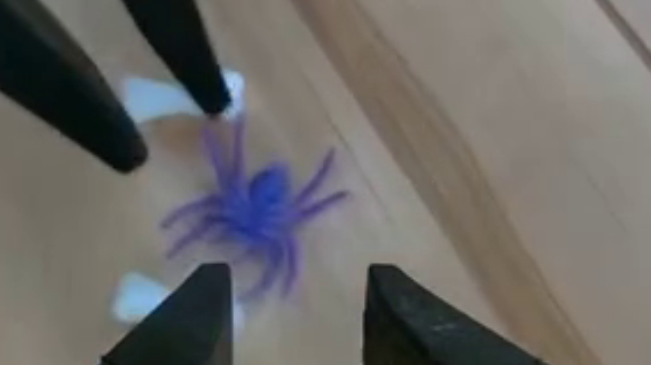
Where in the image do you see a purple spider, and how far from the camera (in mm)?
(250, 209), 141 mm

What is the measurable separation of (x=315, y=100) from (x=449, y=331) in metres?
0.07

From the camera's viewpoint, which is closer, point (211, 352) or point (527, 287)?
point (211, 352)

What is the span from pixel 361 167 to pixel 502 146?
25 mm

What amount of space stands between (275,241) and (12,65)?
6.3cm

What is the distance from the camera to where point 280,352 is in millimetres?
137

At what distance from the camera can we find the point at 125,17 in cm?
15.1

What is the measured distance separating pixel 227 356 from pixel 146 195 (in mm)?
64

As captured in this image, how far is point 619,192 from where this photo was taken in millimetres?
132

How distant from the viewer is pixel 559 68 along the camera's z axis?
0.445ft

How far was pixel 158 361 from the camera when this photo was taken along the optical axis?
0.07 metres

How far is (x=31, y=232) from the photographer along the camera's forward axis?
14.8cm

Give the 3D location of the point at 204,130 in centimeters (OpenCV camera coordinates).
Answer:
(-2.4, -1.0, 14.5)

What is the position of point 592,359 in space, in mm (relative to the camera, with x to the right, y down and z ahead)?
(43, 29, 129)

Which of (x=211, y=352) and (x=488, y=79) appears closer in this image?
(x=211, y=352)

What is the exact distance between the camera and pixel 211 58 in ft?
0.32

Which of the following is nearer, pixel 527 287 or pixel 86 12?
pixel 527 287

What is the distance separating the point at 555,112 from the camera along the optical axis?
135 mm
